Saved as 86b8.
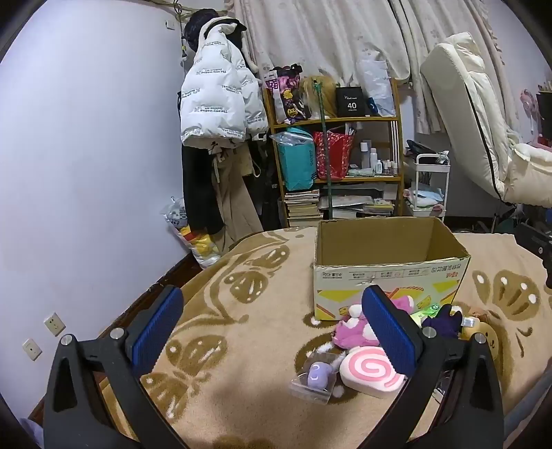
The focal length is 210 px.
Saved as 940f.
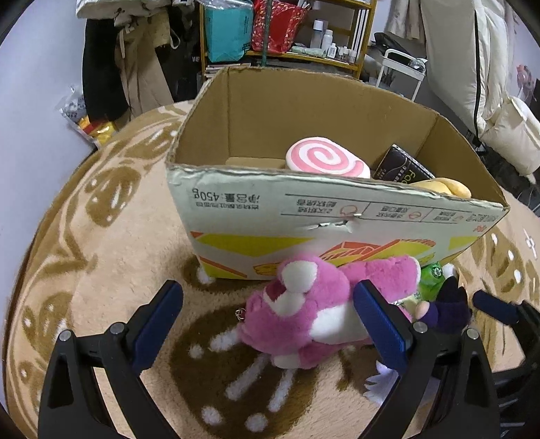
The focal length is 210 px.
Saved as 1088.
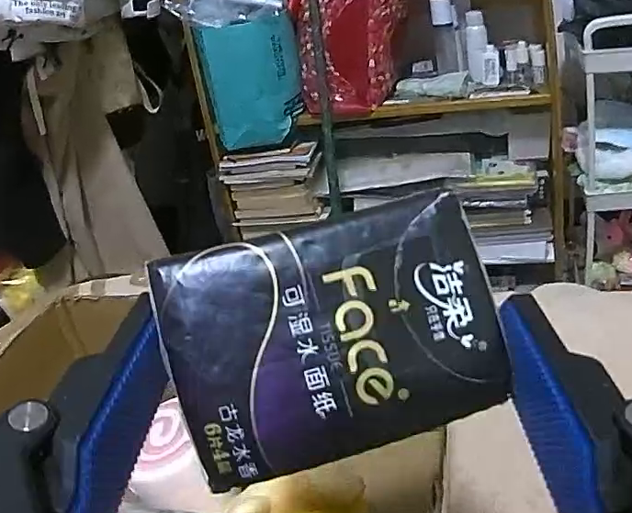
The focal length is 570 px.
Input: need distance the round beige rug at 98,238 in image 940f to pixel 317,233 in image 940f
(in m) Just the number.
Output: 0.224
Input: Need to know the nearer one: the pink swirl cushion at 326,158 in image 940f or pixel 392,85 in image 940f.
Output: pink swirl cushion at 326,158 in image 940f
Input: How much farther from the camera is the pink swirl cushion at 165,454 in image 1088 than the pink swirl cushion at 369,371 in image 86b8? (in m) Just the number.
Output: 0.102
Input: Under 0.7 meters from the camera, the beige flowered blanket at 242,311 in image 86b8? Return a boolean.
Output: True
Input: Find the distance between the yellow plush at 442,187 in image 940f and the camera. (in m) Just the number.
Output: 0.126
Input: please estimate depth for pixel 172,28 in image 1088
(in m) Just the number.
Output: 1.180
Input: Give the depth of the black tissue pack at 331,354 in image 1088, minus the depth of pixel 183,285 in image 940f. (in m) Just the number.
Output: -0.052
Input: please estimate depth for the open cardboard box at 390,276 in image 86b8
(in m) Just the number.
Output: 0.245
